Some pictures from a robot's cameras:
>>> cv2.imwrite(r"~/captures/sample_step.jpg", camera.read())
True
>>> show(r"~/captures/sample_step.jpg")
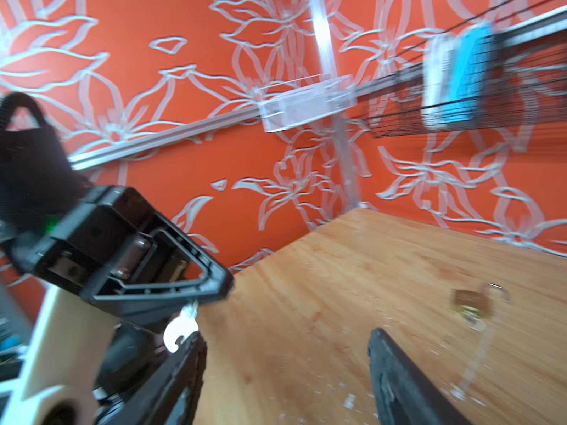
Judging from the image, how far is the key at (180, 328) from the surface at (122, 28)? approx 72.7 centimeters
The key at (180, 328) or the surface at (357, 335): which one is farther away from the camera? The surface at (357, 335), I'd say.
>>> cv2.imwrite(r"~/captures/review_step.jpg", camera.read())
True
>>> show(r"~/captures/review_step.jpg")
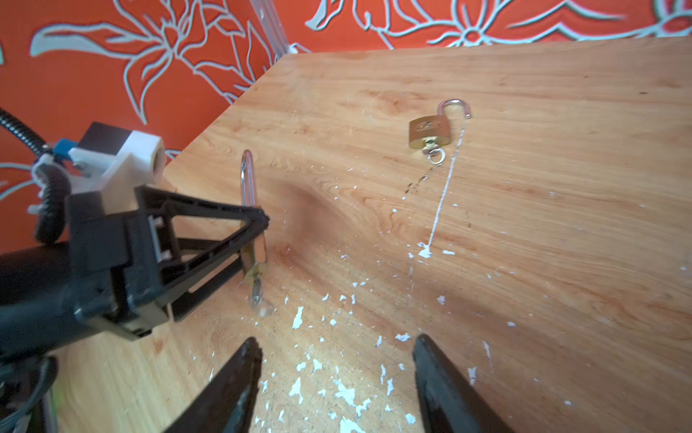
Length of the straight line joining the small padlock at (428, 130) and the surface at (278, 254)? The distance is about 23.8 centimeters.
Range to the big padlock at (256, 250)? 17.6 centimeters.
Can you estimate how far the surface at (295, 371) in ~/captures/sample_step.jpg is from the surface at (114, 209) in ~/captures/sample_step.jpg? About 38.0 centimeters.
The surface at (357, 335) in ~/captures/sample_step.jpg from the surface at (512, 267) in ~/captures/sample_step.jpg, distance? 33.1 centimeters or so.
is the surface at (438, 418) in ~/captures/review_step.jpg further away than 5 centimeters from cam yes
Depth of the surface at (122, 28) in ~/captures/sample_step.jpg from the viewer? The camera is 57.2 centimeters from the surface at (122, 28) in ~/captures/sample_step.jpg.
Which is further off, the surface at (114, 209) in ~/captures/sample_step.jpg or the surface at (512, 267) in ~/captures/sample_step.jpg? It would be the surface at (512, 267) in ~/captures/sample_step.jpg.
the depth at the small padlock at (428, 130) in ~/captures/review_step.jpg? 30.8 centimeters, roughly.
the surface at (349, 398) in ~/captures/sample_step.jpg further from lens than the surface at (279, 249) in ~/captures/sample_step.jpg no
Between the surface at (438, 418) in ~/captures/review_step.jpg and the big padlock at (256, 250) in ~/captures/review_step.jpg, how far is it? Straight line: 13.9 centimeters.
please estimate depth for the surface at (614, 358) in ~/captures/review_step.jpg 15.8 centimeters or so.
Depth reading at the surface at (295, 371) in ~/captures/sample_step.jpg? It's 41.1 centimeters away.
